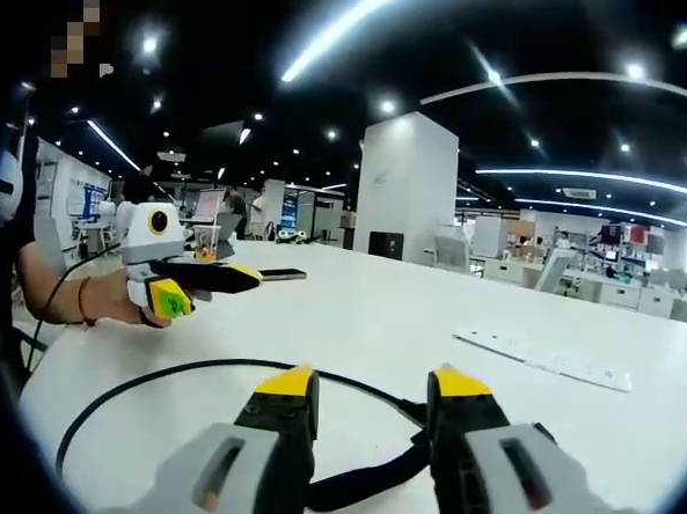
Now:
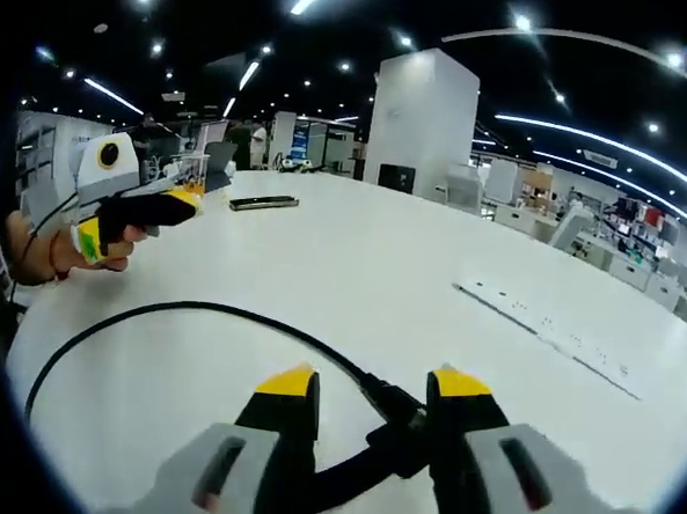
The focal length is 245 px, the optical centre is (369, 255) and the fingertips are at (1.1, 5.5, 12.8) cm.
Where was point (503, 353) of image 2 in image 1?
[500, 378]
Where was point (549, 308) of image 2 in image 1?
[536, 341]
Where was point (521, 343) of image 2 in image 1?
[514, 371]
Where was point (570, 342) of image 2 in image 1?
[556, 362]
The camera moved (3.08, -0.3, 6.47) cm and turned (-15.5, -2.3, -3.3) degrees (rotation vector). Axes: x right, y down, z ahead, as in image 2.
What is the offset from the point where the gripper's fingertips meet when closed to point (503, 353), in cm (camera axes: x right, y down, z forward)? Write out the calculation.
In image 1: (500, 378)
Lens distortion: too large to triangulate
Depth by eye ≈ 17.8 cm
Right of the camera ≈ 11.7 cm
Down from the camera ≈ 8.6 cm
From the fingertips = (right, down, depth) − fingertips = (11.7, 8.6, 17.8) − (1.1, 5.5, 12.8) = (10.6, 3.1, 5.0) cm
Is that point where the fingertips would close? no
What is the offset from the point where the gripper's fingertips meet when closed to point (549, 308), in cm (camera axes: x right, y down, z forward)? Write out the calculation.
In image 1: (536, 341)
Lens distortion: too large to triangulate
Depth by eye ≈ 25.9 cm
Right of the camera ≈ 24.4 cm
Down from the camera ≈ 7.1 cm
From the fingertips = (right, down, depth) − fingertips = (24.4, 7.1, 25.9) − (1.1, 5.5, 12.8) = (23.3, 1.6, 13.1) cm
Is that point where the fingertips would close? no
